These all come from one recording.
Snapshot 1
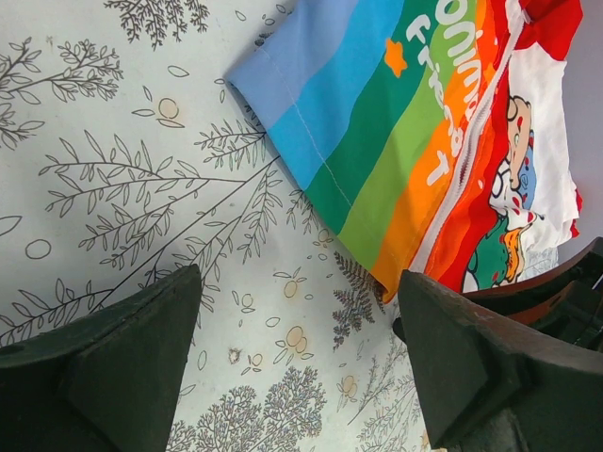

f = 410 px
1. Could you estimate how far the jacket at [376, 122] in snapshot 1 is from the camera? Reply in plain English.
9.0 inches or so.
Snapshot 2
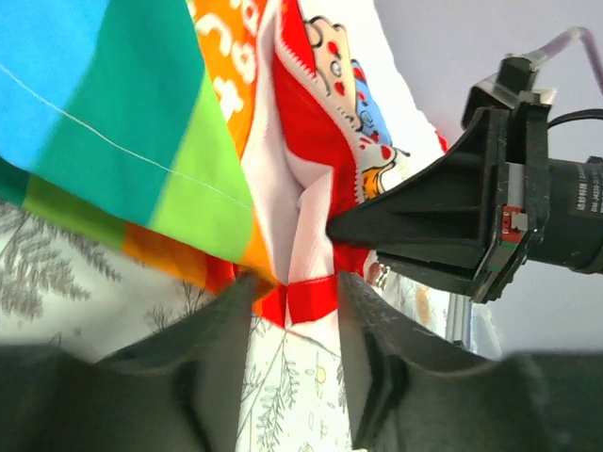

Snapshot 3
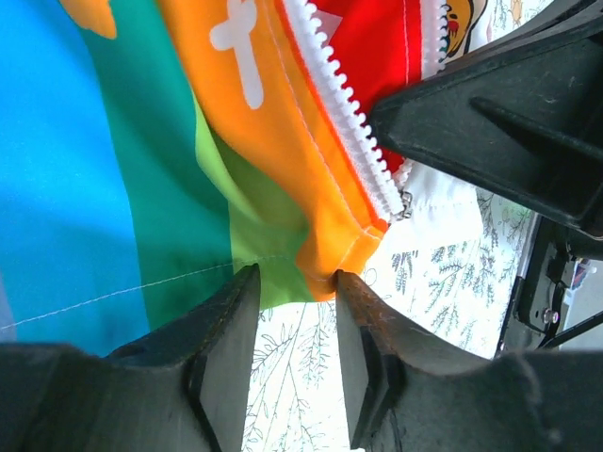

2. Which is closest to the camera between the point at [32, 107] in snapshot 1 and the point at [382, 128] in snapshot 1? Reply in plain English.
The point at [32, 107] in snapshot 1.
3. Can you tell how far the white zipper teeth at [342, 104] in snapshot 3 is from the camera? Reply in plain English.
4.3 inches from the camera.
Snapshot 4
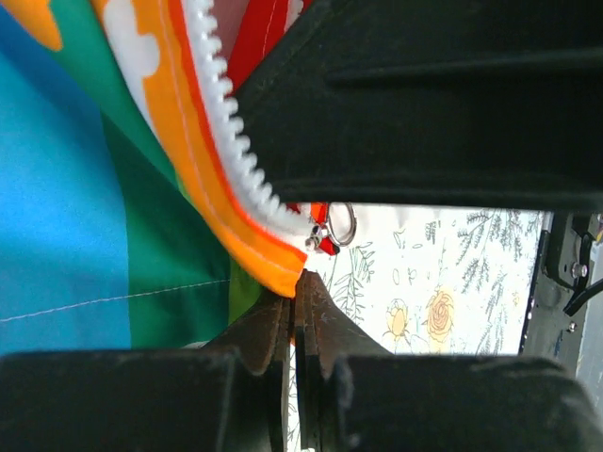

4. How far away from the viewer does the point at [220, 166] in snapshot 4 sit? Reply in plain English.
The point at [220, 166] in snapshot 4 sits about 3.6 inches away.
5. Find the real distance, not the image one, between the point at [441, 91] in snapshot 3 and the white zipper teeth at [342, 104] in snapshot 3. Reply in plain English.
Somewhere around 1.4 inches.
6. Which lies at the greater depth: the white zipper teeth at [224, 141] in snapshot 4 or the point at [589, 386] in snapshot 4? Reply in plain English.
My answer is the point at [589, 386] in snapshot 4.
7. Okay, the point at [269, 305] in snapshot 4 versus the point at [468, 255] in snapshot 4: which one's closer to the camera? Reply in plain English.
The nearer one is the point at [269, 305] in snapshot 4.
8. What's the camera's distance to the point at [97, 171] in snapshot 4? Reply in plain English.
It's roughly 4.0 inches from the lens.
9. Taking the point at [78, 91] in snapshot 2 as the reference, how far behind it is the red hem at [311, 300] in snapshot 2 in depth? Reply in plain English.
Roughly 3.2 inches farther from the camera.
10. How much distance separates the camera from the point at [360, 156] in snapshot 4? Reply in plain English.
3.1 inches from the camera.
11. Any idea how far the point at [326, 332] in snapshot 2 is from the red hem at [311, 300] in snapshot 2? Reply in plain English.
It comes to 1.4 inches.
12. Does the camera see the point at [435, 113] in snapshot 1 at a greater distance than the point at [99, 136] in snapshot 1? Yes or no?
Yes
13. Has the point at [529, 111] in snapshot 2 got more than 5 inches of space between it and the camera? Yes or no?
Yes
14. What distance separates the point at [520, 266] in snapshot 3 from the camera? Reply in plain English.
Estimated at 12.8 inches.
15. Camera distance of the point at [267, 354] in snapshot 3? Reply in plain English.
I'd estimate 6.7 inches.
